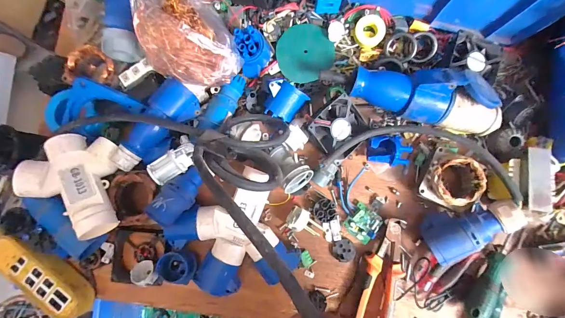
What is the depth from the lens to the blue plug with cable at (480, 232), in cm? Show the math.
Opposite edges: (427, 247), (512, 203)
Real size parallel to the image plane ~ 13.6 cm
Apparent size = sqrt((512 - 427)**2 + (247 - 203)**2) = 96 px
Focal length ~ 280 px
Depth = focal length * real size / apparent size = 280 * 13.6 / 96 = 39.7 cm
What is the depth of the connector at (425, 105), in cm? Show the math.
Opposite edges: (349, 88), (500, 106)
Real size parallel to the image plane ~ 22.0 cm
Apparent size = sqrt((500 - 349)**2 + (106 - 88)**2) = 152 px
Depth = focal length * real size / apparent size = 280 * 22.0 / 152 = 40.5 cm
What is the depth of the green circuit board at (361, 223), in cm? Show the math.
Opposite edges: (347, 217), (375, 237)
Real size parallel to the image plane ~ 5.5 cm
Apparent size = sqrt((375 - 347)**2 + (237 - 217)**2) = 34 px
Depth = focal length * real size / apparent size = 280 * 5.5 / 34 = 45.3 cm
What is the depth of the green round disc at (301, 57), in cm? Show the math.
Opposite edges: (275, 53), (335, 53)
Real size parallel to the image plane ~ 9.7 cm
Apparent size = 335 - 275 = 60 px
Depth = focal length * real size / apparent size = 280 * 9.7 / 60 = 45.3 cm
